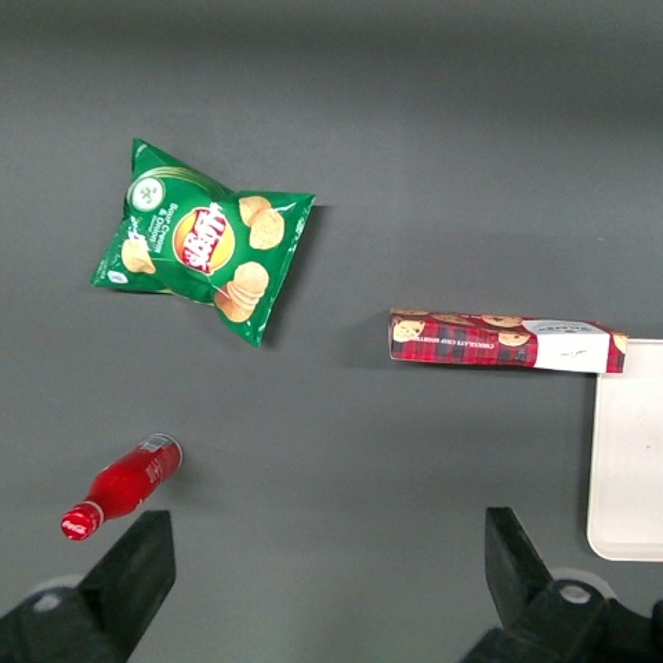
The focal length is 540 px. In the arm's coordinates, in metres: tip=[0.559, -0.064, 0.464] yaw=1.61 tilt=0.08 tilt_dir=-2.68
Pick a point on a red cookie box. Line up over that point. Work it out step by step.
Red cookie box: at (426, 337)
Going straight down, the gripper lands at: (365, 346)
Gap right in the image ≈ 0.063 m
Gap up in the image ≈ 0.019 m
Image right, in the arm's axes = (cos(yaw), sin(yaw)) = (cos(1.61), sin(1.61)) = (-0.039, 0.999)
Image up, in the arm's axes = (-sin(yaw), cos(yaw)) = (-0.999, -0.039)
Move = gap right · image right + gap up · image up = 0.063 · (-0.039, 0.999) + 0.019 · (-0.999, -0.039) = (-0.021, 0.062) m
Goal = tip + move = (0.559, -0.064) + (-0.021, 0.062) = (0.538, -0.002) m
Length of the move = √((-0.021)² + 0.062²) = 0.065 m
Lined up before the move (within 0.02 m)? 0.065 ≥ 0.02, so no
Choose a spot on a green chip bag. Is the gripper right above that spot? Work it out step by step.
Green chip bag: at (199, 241)
Going straight down, the gripper lands at: (365, 346)
Gap right in the image ≈ -0.161 m
Gap up in the image ≈ 0.116 m
Image right, in the arm's axes = (cos(yaw), sin(yaw)) = (cos(1.61), sin(1.61)) = (-0.039, 0.999)
Image up, in the arm's axes = (-sin(yaw), cos(yaw)) = (-0.999, -0.039)
Move = gap right · image right + gap up · image up = -0.161 · (-0.039, 0.999) + 0.116 · (-0.999, -0.039) = (-0.110, -0.165) m
Goal = tip + move = (0.559, -0.064) + (-0.110, -0.165) = (0.449, -0.229) m
Length of the move = √((-0.110)² + (-0.165)²) = 0.198 m
Lined up (within 0.02 m)? 0.198 ≥ 0.02, so no
